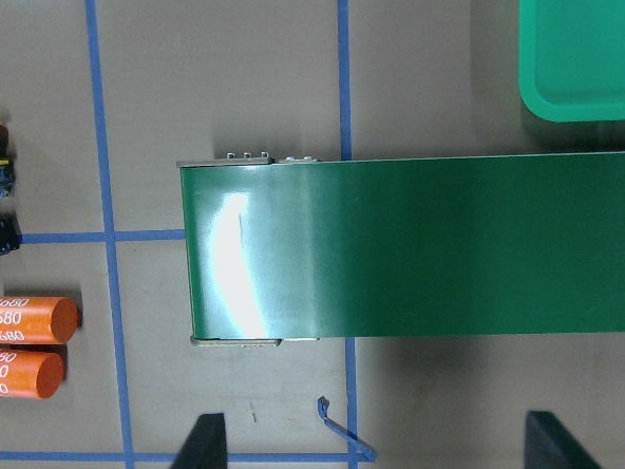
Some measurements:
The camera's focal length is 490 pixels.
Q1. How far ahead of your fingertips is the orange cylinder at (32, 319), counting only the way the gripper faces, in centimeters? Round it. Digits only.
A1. 30

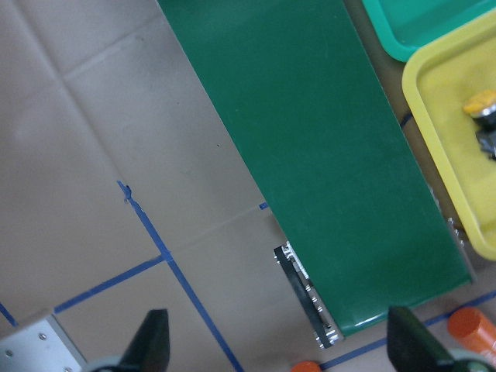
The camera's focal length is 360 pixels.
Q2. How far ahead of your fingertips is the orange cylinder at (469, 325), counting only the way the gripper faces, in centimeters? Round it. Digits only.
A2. 29

